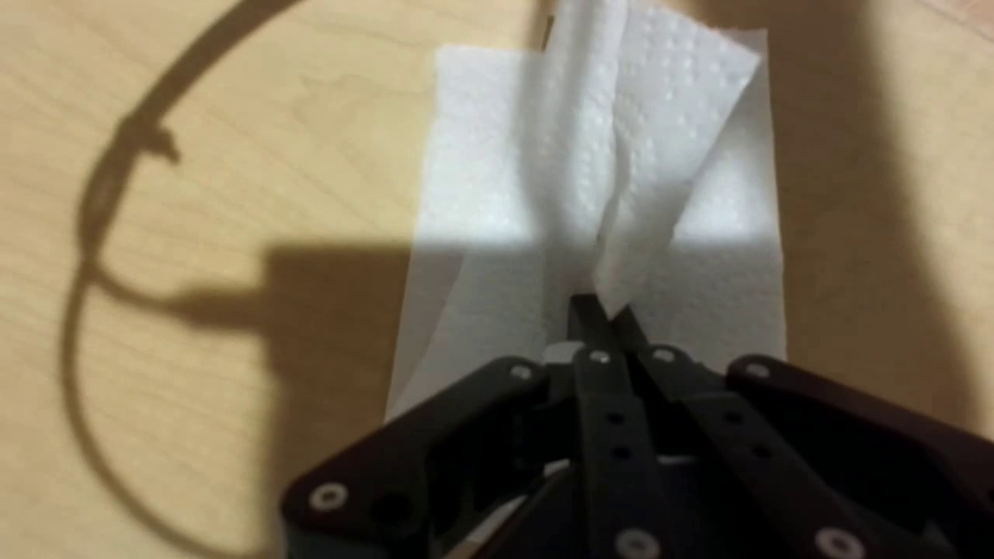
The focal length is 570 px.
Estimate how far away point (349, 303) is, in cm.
18.0
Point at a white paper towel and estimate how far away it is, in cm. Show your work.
Position in the image: (575, 164)
Edges: (421, 211), (774, 185)
Apparent size = sqrt((774 - 421)^2 + (211 - 185)^2) = 354 px
Actual size ≈ 10.8 cm
Depth = focal length * actual size / apparent size = 570 * 10.8 / 354 = 17.4 cm
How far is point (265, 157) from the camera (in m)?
0.177
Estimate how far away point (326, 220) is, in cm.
17.8
